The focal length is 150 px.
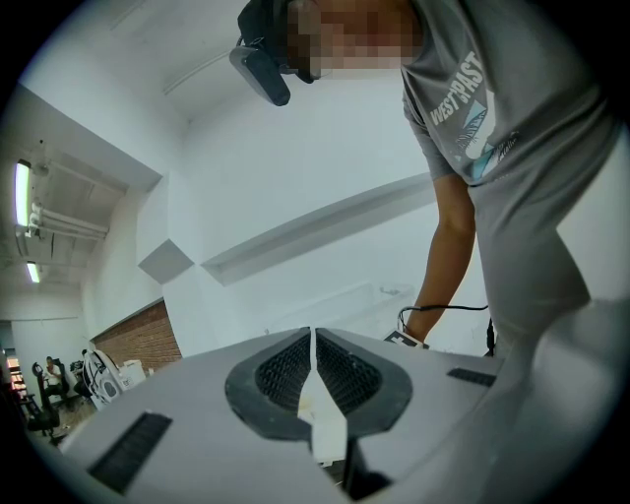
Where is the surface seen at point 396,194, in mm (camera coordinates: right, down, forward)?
(470, -348, 776)

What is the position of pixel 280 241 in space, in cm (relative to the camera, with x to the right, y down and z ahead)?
(-20.6, -6.9, 83.8)

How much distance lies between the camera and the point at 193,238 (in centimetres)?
71.7

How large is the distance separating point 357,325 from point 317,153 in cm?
77.9

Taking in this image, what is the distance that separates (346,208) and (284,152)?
0.448 m

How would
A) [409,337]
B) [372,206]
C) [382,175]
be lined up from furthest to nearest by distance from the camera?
1. [372,206]
2. [382,175]
3. [409,337]

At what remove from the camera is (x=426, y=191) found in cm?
75.9

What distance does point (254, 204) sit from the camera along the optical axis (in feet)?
2.293

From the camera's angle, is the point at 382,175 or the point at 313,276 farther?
the point at 313,276

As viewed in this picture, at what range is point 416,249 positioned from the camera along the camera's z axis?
755mm

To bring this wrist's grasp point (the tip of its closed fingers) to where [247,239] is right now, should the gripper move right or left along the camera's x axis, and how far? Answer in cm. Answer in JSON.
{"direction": "left", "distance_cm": 34.9}

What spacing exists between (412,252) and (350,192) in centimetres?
48.9

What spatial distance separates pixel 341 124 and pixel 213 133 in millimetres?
925

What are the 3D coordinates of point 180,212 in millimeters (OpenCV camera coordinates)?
(-793, -244, 677)

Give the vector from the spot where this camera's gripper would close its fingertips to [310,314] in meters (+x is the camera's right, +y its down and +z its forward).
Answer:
(-0.037, 0.282, 0.672)

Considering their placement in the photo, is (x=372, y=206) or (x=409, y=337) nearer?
(x=409, y=337)

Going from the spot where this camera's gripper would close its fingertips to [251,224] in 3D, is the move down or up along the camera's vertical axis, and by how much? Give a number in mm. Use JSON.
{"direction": "up", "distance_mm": 196}

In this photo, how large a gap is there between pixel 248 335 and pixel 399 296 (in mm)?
892

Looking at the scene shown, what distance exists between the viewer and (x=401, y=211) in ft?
2.533

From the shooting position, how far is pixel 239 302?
33.26 inches

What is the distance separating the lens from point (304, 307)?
0.795 meters

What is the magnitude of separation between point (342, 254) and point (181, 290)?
38.74 inches

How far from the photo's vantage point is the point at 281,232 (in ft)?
2.603

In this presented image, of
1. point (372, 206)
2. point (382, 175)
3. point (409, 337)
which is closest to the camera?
point (409, 337)

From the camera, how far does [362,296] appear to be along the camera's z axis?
0.773 meters

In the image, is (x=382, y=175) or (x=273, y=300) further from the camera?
(x=273, y=300)

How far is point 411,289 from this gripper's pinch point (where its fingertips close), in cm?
40.4
